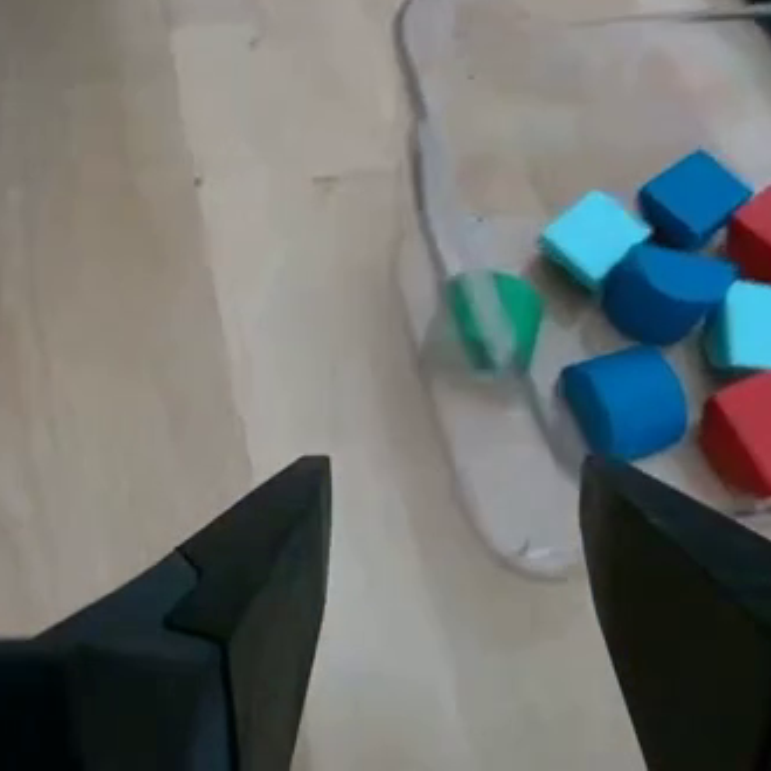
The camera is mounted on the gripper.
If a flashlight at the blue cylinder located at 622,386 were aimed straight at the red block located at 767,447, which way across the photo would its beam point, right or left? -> right
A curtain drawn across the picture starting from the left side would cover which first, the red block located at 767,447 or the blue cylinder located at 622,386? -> the blue cylinder
